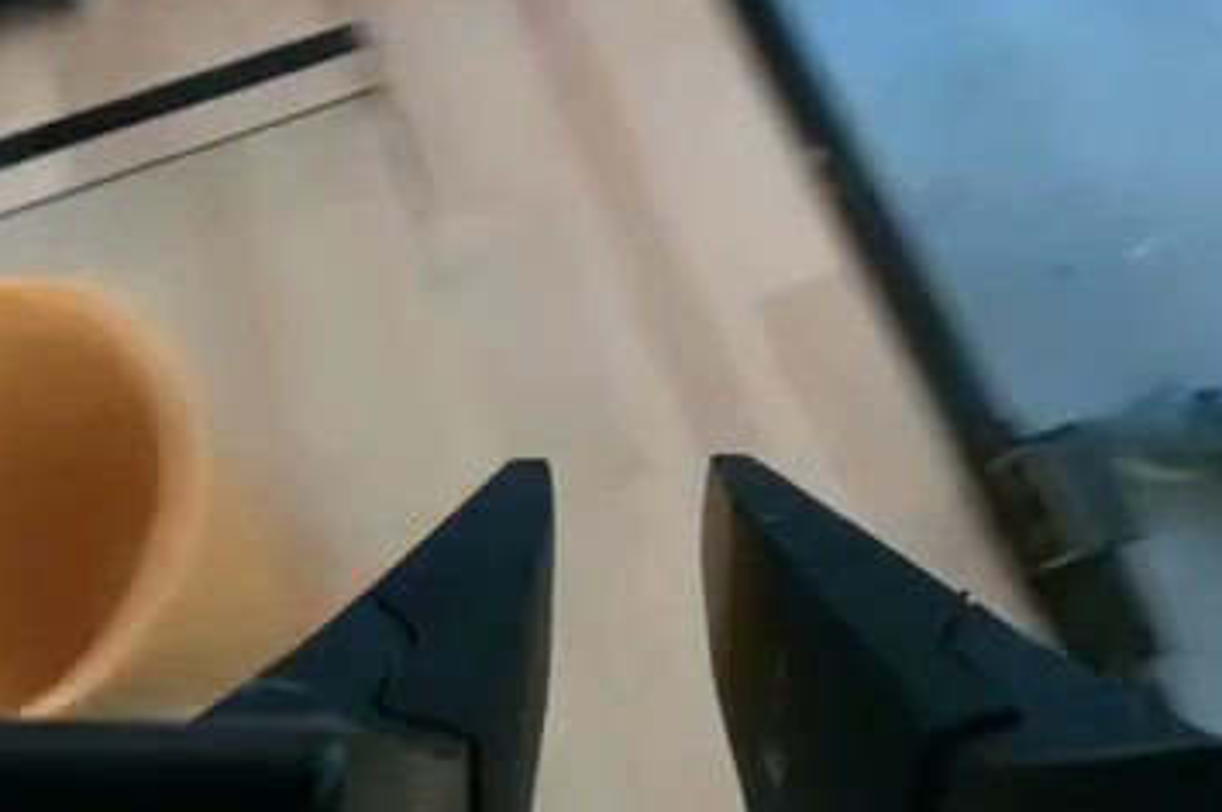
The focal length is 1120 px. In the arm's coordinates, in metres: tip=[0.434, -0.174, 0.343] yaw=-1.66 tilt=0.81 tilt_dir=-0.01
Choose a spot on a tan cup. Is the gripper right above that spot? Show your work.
Tan cup: pixel (1, 562)
Where the gripper would land: (627, 769)
Offset right in the picture ≈ -0.140 m
Offset up in the picture ≈ 0.030 m
Picture right, in the arm's axes = (cos(yaw), sin(yaw)) = (cos(-1.66), sin(-1.66)) = (-0.089, -0.996)
Picture up, in the arm's axes = (-sin(yaw), cos(yaw)) = (0.996, -0.089)
Move = offset right · picture right + offset up · picture up = -0.140 · (-0.089, -0.996) + 0.030 · (0.996, -0.089) = (0.042, 0.137) m
Target = tip + move = (0.434, -0.174) + (0.042, 0.137) = (0.476, -0.037) m
Distance to move = √(0.042² + 0.137²) = 0.143 m
Lined up (within 0.02 m)? 0.143 ≥ 0.02, so no
